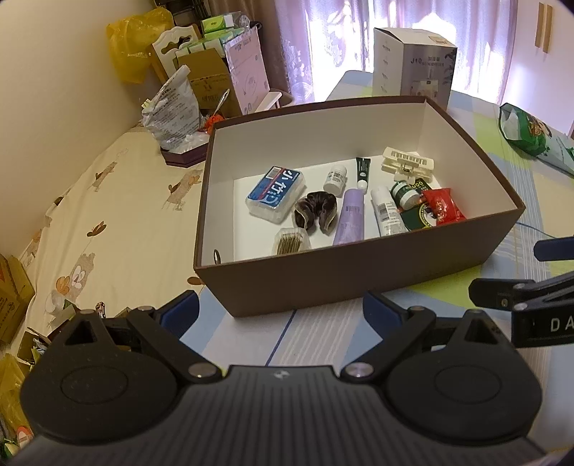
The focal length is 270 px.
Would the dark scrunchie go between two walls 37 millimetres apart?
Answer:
no
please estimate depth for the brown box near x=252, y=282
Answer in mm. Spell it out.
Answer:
two hundred thirty-two millimetres
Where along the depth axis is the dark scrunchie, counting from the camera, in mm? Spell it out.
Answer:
three hundred fifty-one millimetres
